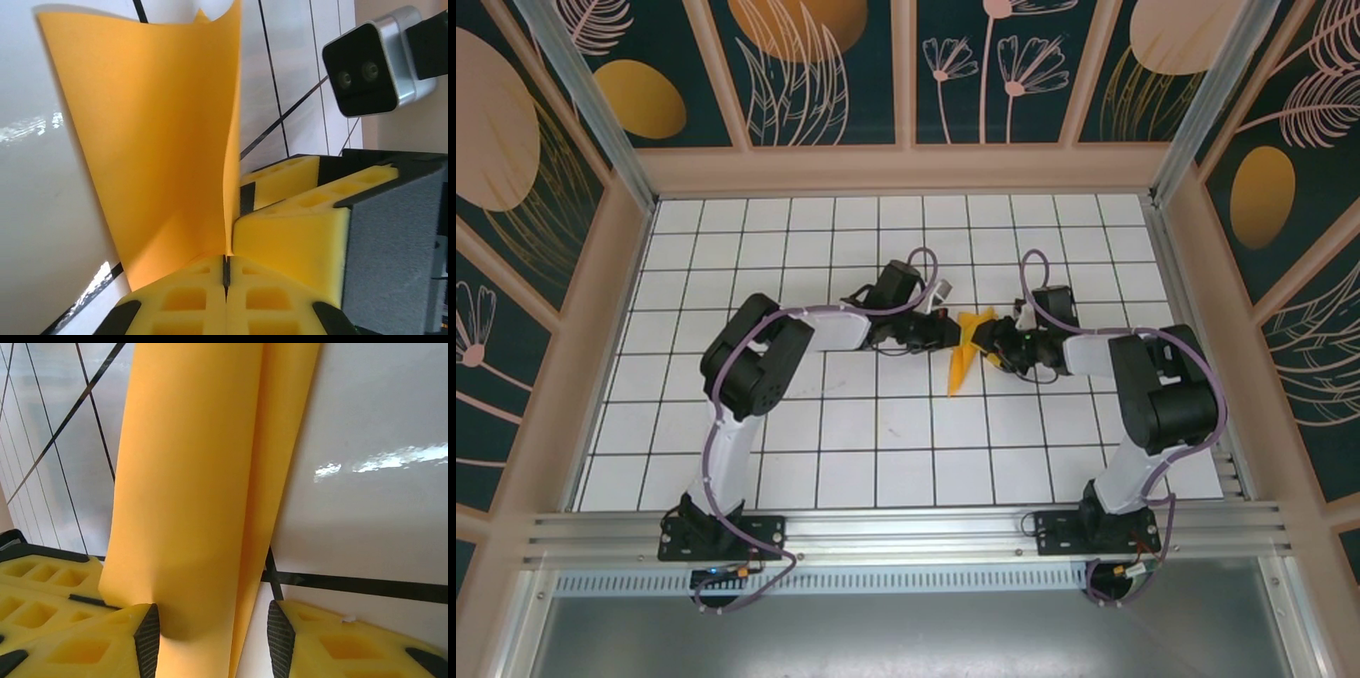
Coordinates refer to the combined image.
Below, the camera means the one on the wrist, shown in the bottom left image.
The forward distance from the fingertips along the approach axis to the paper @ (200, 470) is 11 mm.
